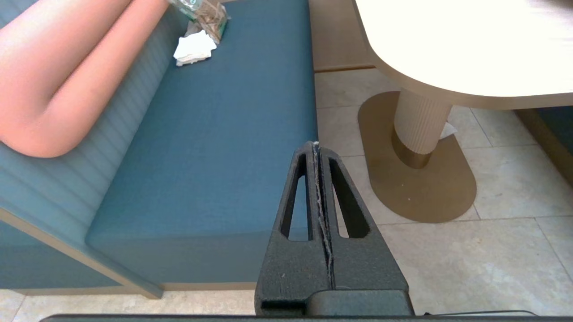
How far from the camera would you say the table pedestal at 420,130 is? Reply in plain English.

Somewhere near 103.8 cm.

Determine whether the spot at 236,236 is positioned farther from the camera than the spot at 324,132.

No

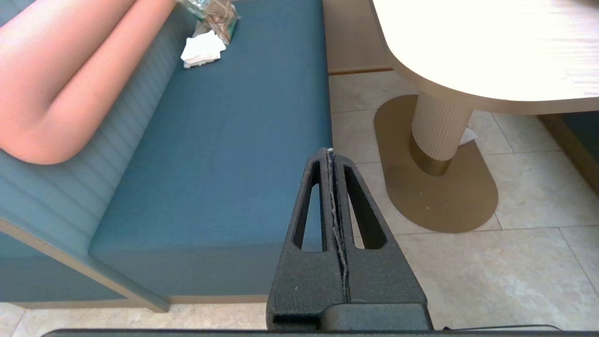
How far from the camera would you say the bench seat at 224,140 is? Reply in plain English.

Somewhere near 78.2 cm.

Determine whether the spot at 412,132 is positioned farther from the camera than the spot at 372,57.

No

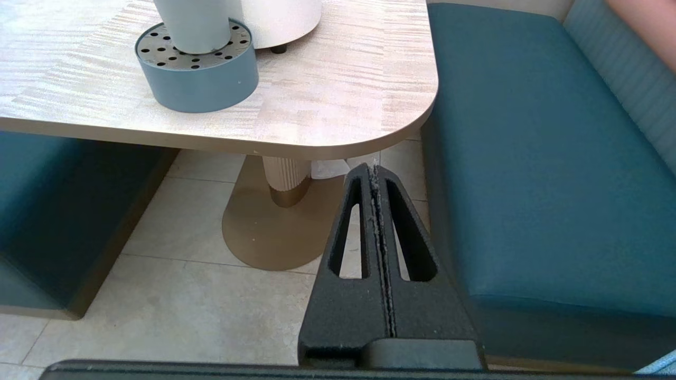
How far from the camera would you say the tray at 197,79 is? Reply in plain English.

Somewhere near 33.3 cm.

Determine whether the spot at 257,111 is positioned farther from the camera than the spot at 268,240.

No

